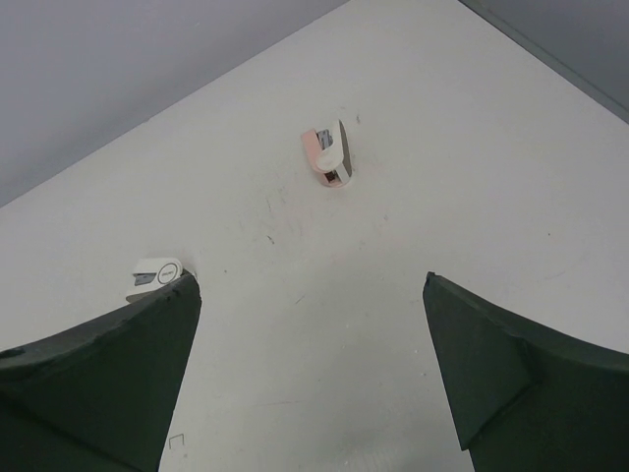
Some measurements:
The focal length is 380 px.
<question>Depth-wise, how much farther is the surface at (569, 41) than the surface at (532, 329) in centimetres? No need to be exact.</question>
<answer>24</answer>
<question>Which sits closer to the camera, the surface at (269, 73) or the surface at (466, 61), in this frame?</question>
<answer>surface at (466, 61)</answer>
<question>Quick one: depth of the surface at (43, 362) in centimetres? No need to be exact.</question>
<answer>7</answer>
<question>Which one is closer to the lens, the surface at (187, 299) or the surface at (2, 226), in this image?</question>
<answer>surface at (187, 299)</answer>
